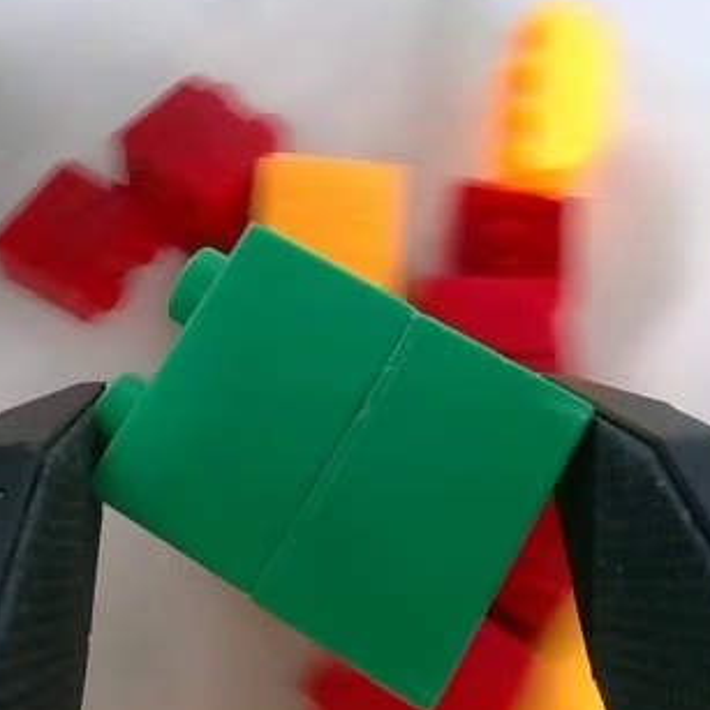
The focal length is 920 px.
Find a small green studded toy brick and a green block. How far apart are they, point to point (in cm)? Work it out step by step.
Small green studded toy brick: pixel (324, 445), depth ≈ 8.9 cm
Green block: pixel (396, 556), depth ≈ 8.8 cm
Offset in the image plane ≈ 1.3 cm
Depth offset = 8.9 - 8.8 = 0.1 cm
Distance = √(offset in the image plane² + depth offset²) = √(1.3² + 0.1²) = 1.3 cm
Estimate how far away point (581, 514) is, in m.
0.094
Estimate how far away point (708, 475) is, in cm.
7.3
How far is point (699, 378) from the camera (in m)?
0.188
